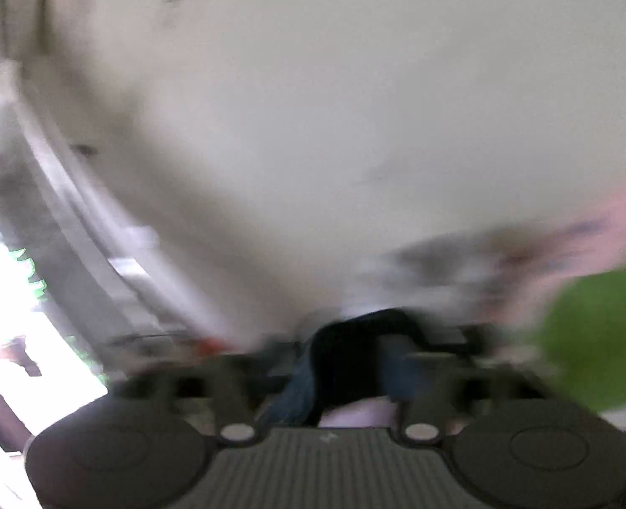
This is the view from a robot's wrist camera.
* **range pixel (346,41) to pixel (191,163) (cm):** 46.8
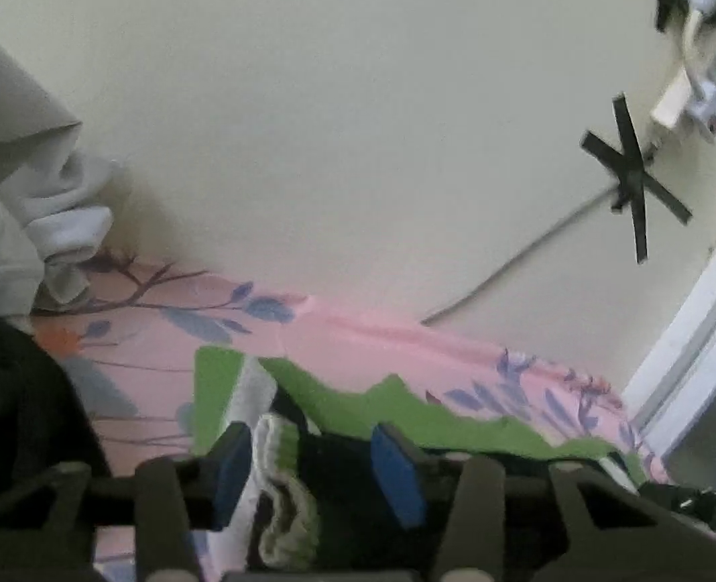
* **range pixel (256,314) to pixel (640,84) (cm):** 42.5
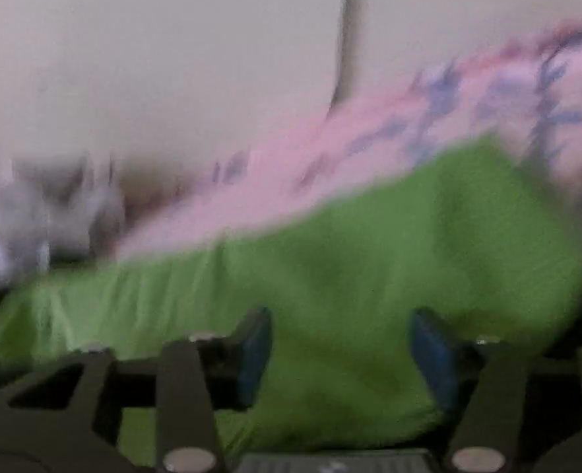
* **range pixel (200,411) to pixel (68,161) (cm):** 62.1
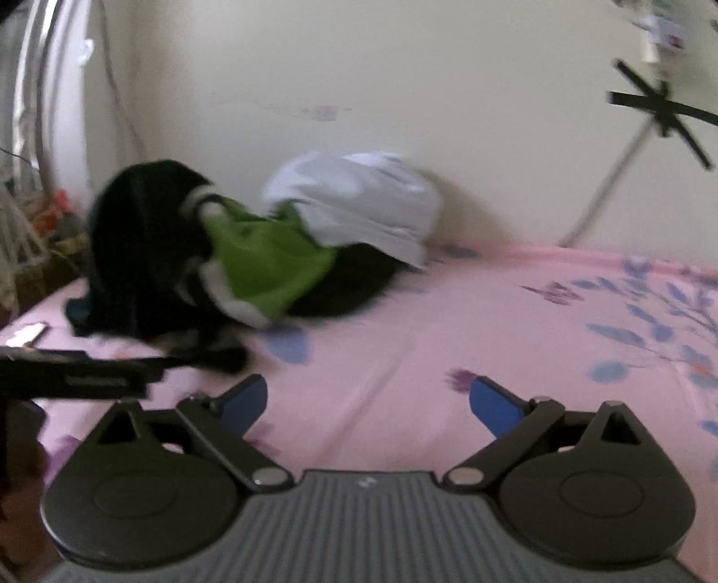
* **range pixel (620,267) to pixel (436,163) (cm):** 30.6
